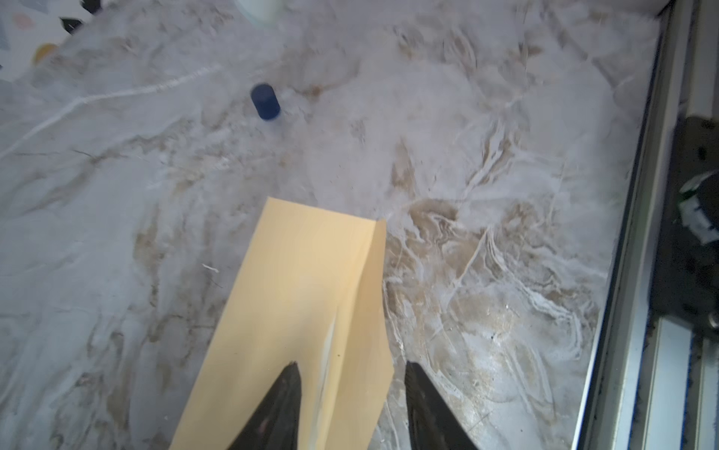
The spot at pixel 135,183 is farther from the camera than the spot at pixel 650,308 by 3 in.
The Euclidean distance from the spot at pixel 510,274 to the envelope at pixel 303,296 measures 7 in.
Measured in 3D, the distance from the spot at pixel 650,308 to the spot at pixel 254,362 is 12 in.
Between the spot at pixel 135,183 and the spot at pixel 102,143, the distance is 3 in.
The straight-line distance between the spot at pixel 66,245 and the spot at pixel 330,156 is 11 in.
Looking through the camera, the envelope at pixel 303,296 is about 9 in away.
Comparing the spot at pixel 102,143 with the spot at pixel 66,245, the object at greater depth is the spot at pixel 102,143.
